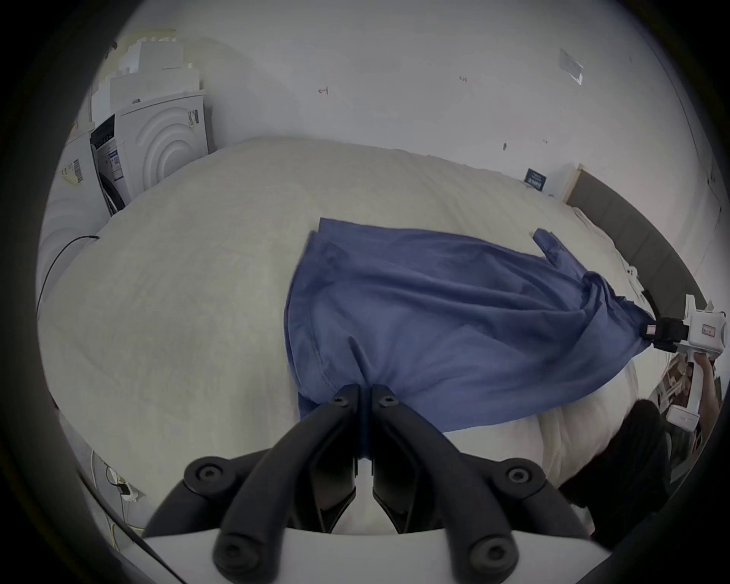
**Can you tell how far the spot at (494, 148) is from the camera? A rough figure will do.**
About 0.87 metres

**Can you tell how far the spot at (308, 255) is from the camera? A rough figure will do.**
About 0.24 metres

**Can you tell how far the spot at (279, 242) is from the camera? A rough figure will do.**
About 0.26 metres

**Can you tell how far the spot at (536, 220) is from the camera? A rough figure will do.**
About 0.50 metres

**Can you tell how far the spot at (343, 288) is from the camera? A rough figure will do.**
About 0.21 metres

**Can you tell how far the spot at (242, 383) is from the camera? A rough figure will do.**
About 0.15 metres

